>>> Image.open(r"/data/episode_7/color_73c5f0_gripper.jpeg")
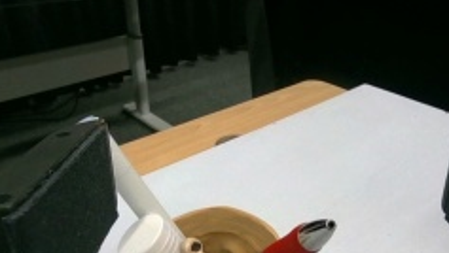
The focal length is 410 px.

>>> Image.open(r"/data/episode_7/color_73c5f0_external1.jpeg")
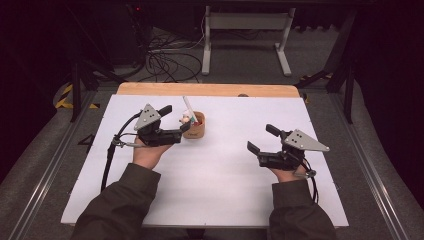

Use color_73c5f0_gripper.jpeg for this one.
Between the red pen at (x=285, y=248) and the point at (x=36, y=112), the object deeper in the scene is the point at (x=36, y=112).
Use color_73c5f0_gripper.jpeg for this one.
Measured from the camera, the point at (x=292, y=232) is 15 cm away.
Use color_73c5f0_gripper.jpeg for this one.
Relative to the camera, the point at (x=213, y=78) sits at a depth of 250 cm.
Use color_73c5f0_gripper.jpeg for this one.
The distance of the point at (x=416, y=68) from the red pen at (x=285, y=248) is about 98 cm.
